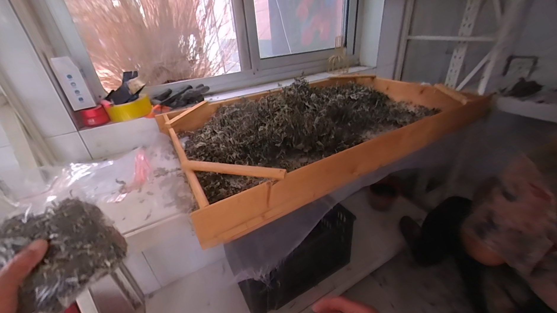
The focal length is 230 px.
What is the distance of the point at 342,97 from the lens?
0.887m

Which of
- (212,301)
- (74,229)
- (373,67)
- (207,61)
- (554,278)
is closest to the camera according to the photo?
(74,229)

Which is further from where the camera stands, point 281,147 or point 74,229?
point 281,147

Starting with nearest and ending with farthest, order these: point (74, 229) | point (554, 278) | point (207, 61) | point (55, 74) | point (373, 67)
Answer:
point (74, 229) → point (554, 278) → point (55, 74) → point (207, 61) → point (373, 67)

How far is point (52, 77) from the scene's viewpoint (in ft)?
1.970

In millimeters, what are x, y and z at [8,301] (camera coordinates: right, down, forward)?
(-262, 141, 228)

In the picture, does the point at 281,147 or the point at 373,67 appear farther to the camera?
the point at 373,67

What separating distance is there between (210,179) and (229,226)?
0.525 ft

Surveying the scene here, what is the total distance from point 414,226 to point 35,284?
4.593ft

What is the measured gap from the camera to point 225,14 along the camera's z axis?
0.975 m

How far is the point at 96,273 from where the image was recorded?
0.285m

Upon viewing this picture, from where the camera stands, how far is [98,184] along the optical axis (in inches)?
21.97

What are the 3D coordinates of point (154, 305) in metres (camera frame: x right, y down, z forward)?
(-0.499, 0.603, 0.948)

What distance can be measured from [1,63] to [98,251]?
592 mm

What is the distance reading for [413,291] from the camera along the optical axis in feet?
3.686

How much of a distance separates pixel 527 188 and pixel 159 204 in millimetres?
723

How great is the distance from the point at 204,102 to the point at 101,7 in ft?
1.676

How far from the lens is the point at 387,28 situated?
1.218 meters

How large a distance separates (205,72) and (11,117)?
26.21 inches

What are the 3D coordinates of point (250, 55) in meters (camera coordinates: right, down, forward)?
(-0.113, -0.403, 0.935)

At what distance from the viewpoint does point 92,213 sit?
31.4 centimetres

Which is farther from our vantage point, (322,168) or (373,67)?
(373,67)

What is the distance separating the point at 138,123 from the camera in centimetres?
71.9
